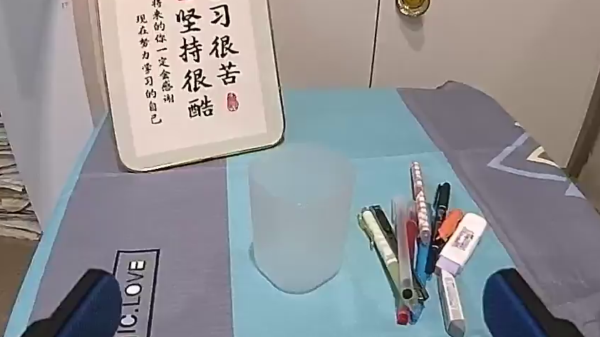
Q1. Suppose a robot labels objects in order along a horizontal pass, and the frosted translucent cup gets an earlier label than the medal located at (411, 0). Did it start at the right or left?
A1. left

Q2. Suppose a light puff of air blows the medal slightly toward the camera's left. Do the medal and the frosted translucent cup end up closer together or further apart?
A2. closer together

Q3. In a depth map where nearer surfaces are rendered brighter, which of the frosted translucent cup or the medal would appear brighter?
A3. the frosted translucent cup

